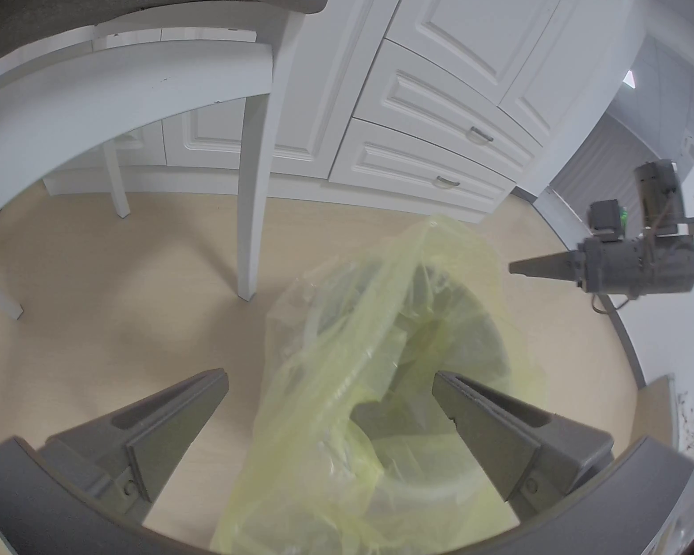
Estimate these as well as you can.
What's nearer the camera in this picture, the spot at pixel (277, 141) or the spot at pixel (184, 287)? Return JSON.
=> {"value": "spot at pixel (184, 287)"}
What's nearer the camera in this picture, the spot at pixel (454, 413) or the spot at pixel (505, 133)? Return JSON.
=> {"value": "spot at pixel (454, 413)"}
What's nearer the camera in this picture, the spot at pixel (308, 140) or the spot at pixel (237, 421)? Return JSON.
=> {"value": "spot at pixel (237, 421)"}
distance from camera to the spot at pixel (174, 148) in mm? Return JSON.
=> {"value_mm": 368}
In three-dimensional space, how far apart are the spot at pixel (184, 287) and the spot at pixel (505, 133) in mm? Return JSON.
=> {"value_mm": 957}
